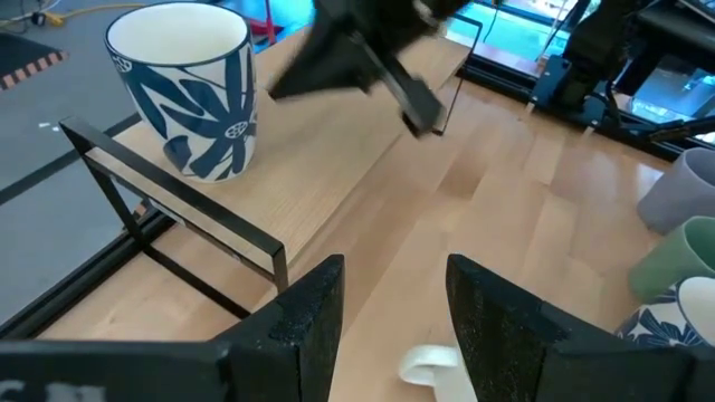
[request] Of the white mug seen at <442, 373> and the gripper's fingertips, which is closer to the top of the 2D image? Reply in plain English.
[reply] The gripper's fingertips are closer to the top edge than the white mug seen at <442, 373>.
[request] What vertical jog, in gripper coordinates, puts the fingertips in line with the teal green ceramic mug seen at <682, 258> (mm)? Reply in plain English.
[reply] Move 127mm down.
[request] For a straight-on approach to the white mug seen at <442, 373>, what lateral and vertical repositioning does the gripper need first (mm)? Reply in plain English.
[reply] Shift 60mm right and 186mm down.
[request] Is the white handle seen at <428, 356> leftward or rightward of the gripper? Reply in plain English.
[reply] I'm going with right.
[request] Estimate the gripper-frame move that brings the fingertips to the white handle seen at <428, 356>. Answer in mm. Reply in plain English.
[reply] Move the gripper 44mm right, 159mm down and 135mm forward.
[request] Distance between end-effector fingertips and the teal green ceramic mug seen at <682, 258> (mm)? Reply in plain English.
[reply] 428mm from the fingertips.
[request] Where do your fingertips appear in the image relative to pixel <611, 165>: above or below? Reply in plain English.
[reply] The fingertips appear below pixel <611, 165> in the image.
